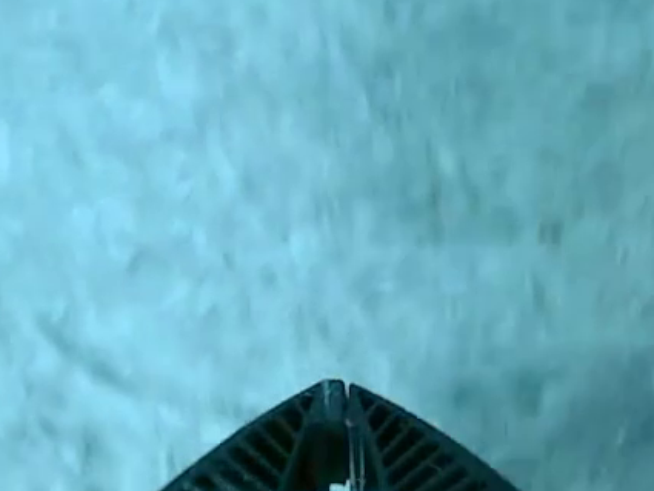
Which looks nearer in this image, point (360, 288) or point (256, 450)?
point (256, 450)

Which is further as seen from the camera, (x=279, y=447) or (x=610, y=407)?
(x=610, y=407)

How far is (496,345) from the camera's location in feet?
0.48

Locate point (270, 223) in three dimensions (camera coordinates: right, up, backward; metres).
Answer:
(-0.012, 0.004, -0.145)

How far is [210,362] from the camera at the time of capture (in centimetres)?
15.3

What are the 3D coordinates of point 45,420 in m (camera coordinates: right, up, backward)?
(-0.063, -0.039, -0.160)

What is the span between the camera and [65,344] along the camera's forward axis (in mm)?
155

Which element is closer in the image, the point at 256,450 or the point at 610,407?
the point at 256,450

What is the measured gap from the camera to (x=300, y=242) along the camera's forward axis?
0.15m

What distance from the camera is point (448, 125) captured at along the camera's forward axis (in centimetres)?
13.8

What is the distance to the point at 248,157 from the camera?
0.14 m

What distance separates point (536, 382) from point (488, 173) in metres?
0.05

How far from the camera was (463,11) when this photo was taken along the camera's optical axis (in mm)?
133

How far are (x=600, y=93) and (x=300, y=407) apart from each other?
0.08 meters

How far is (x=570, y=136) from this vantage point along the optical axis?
13.6 centimetres

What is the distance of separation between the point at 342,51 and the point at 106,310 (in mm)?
73

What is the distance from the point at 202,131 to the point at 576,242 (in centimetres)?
7.9

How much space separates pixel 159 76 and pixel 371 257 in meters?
0.06

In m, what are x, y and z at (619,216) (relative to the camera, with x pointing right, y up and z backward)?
(0.059, 0.006, -0.139)

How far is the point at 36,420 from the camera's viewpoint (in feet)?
0.53

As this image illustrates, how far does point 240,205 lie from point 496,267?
54 millimetres
